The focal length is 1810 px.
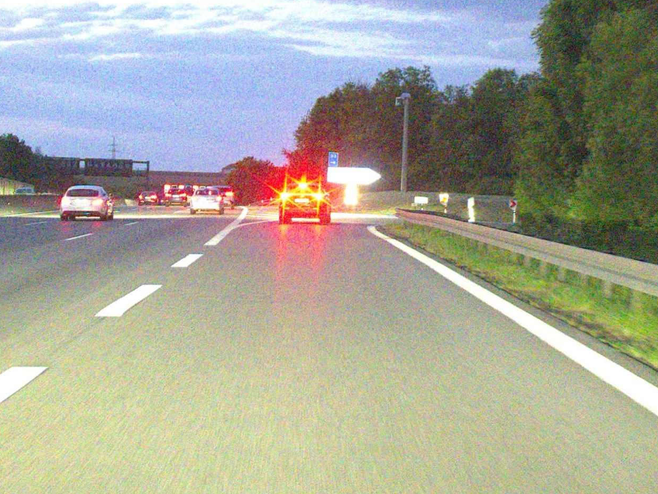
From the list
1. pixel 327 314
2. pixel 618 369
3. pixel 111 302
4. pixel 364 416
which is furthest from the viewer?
pixel 111 302

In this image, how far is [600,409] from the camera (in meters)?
12.0

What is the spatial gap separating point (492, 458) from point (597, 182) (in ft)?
93.2

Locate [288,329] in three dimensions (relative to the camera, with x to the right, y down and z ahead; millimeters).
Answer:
(-412, 832, 18459)

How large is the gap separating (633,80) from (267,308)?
1910 centimetres

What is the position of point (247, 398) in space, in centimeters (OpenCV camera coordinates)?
(-57, 105, 1269)

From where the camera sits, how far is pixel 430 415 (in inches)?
465

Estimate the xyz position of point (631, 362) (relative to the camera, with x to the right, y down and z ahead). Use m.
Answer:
(2.52, 0.96, 15.12)

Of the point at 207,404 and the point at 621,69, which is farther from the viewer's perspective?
the point at 621,69

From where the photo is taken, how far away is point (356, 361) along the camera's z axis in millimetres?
15254

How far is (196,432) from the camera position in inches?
433

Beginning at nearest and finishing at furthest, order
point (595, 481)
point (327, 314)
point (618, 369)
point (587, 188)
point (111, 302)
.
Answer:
point (595, 481) < point (618, 369) < point (327, 314) < point (111, 302) < point (587, 188)

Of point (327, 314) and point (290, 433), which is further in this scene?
point (327, 314)

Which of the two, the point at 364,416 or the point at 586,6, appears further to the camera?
the point at 586,6

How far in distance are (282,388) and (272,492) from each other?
13.8 ft

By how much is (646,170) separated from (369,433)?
93.8 ft

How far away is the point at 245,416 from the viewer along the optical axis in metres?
11.8

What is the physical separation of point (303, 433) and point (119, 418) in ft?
4.36

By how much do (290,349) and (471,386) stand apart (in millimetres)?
3212

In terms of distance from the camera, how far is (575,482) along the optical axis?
9149 mm

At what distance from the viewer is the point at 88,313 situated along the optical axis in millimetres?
20534

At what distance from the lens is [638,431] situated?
35.9 feet

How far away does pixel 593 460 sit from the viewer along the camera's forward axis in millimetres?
9887
